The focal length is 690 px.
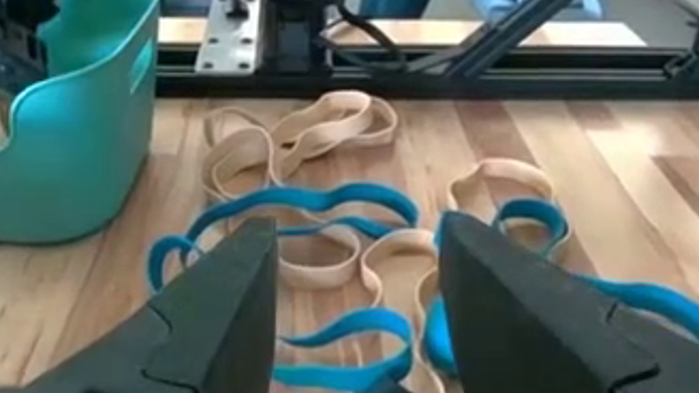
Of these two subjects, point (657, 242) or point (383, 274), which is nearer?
point (383, 274)

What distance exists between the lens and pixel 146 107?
0.450 meters

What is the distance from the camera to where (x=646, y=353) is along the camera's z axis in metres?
0.067

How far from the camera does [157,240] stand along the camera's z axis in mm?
386

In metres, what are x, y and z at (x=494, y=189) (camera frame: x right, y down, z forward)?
(0.097, -0.006, 0.476)

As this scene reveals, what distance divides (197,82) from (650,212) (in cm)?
35.3

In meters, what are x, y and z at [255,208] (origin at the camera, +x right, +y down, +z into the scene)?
(-0.060, 0.007, 0.436)

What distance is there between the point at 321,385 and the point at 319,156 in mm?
210

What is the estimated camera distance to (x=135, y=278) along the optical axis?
15.42 inches

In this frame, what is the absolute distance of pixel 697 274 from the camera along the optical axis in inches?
16.55

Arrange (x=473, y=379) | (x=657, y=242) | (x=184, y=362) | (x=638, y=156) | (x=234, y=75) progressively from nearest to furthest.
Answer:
(x=184, y=362) < (x=473, y=379) < (x=657, y=242) < (x=638, y=156) < (x=234, y=75)

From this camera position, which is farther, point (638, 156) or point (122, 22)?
point (638, 156)

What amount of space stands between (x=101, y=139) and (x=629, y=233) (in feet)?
1.067

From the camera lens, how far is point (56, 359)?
342 millimetres

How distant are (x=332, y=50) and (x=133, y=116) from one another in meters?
0.218

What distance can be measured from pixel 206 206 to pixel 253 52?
0.200 m

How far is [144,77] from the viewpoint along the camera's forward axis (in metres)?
0.424

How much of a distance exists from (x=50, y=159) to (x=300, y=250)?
149 mm

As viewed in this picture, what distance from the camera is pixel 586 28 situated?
0.698m

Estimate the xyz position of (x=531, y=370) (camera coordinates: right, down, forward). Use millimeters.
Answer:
(19, 19, 78)

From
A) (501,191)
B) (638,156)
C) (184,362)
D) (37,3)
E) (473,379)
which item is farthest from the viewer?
(638,156)

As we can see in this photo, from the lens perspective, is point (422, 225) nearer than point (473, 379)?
No

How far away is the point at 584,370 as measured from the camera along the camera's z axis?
0.220 ft
